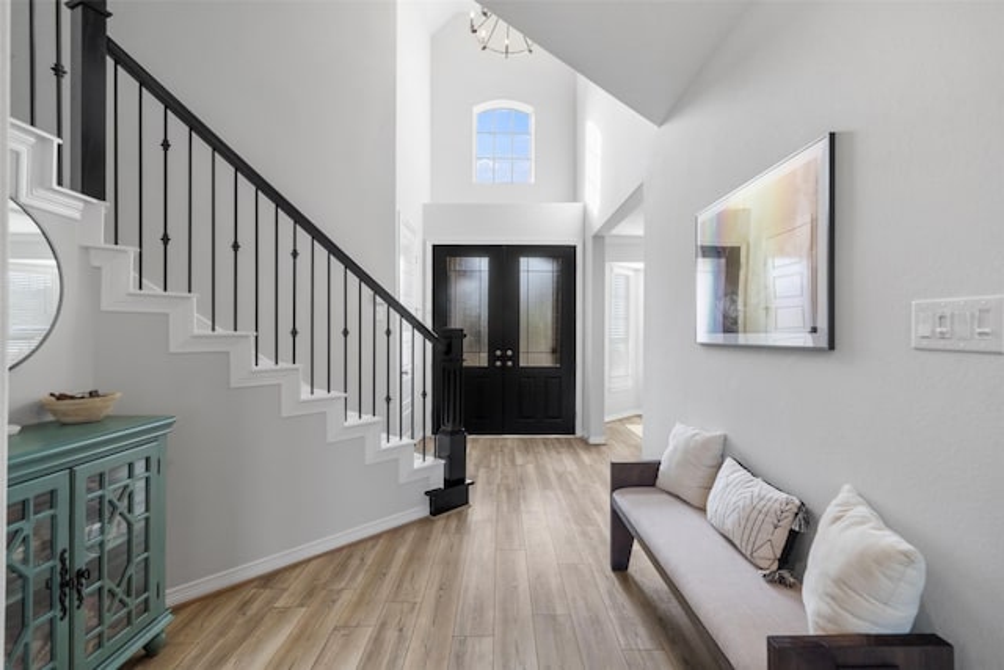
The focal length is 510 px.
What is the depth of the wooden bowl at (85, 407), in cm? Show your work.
Endpoints: (42, 401), (119, 397)
Physical span ≈ 28.7 cm
Span in the image = √((119 − 42)² + (401 − 397)²) = 77 px
Distance from the camera = focal length × physical span / span in the image = 510 × 28.7 / 77 = 190.1 cm
